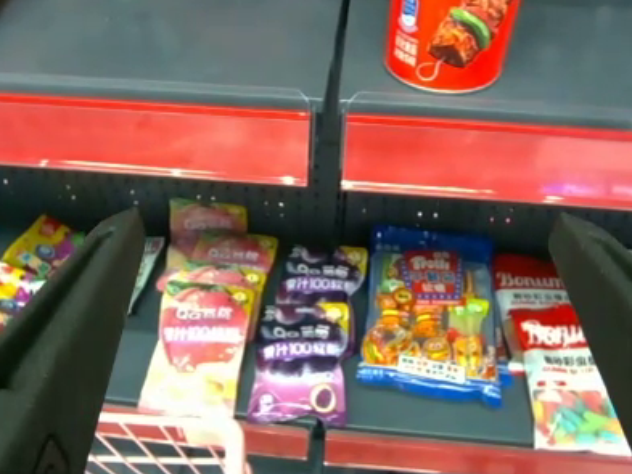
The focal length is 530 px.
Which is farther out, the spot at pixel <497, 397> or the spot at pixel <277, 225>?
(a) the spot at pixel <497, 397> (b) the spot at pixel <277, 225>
(b) the spot at pixel <277, 225>
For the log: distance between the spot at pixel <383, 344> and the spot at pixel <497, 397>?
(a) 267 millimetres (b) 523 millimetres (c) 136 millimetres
(c) 136 millimetres
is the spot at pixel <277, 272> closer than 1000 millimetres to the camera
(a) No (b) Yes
(b) Yes
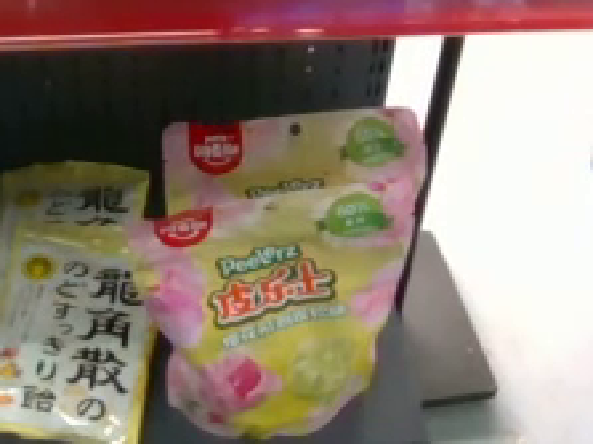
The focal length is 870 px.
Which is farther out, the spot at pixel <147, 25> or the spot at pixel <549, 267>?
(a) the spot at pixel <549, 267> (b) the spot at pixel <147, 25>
(a) the spot at pixel <549, 267>
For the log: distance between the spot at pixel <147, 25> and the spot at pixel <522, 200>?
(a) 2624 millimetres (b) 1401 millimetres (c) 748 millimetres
(b) 1401 millimetres
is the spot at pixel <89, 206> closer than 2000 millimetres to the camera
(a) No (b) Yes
(b) Yes
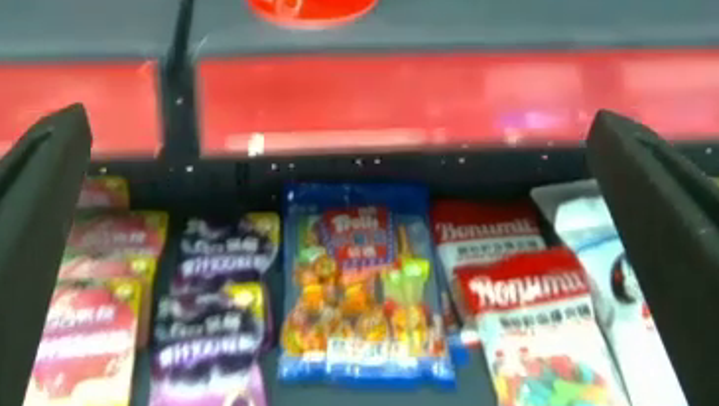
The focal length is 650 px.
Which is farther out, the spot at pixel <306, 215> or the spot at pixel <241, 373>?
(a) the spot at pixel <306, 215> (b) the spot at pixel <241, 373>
(a) the spot at pixel <306, 215>
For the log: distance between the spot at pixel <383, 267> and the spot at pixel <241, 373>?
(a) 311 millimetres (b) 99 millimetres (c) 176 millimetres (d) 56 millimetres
(c) 176 millimetres
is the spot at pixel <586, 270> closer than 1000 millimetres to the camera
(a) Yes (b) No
(a) Yes
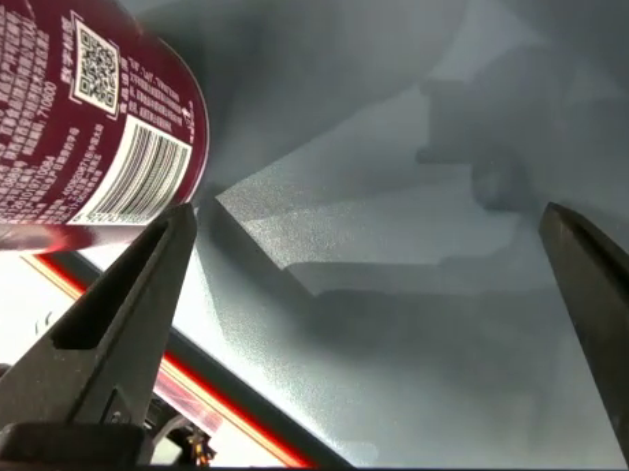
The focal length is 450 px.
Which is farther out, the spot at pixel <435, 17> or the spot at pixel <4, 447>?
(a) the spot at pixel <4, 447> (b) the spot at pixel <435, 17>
(b) the spot at pixel <435, 17>
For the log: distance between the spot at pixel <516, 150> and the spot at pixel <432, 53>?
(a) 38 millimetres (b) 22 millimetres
(a) 38 millimetres
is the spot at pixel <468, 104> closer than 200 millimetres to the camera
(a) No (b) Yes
(b) Yes
